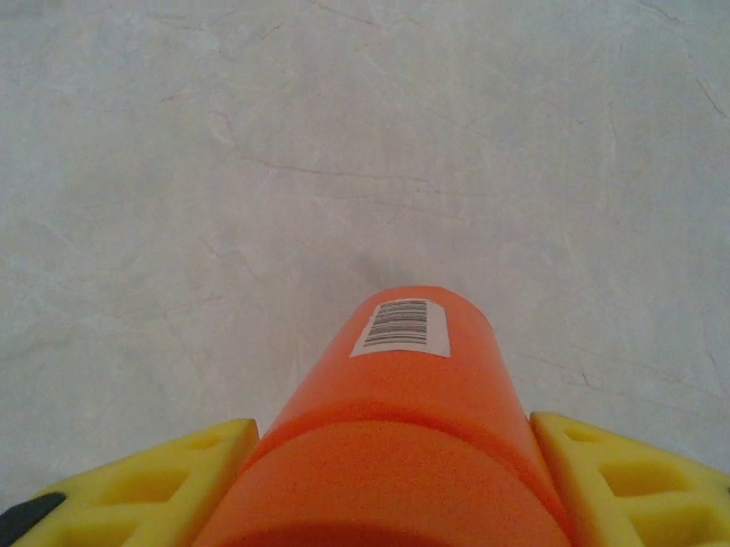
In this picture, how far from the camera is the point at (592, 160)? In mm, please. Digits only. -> 185
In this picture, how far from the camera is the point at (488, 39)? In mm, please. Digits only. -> 182
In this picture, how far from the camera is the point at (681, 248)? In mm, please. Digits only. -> 187
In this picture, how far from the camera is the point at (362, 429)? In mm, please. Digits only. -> 62
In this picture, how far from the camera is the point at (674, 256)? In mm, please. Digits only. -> 187
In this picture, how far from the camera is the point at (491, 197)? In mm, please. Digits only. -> 183
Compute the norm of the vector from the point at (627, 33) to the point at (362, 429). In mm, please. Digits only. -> 206
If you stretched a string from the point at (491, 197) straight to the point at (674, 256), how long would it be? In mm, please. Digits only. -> 82
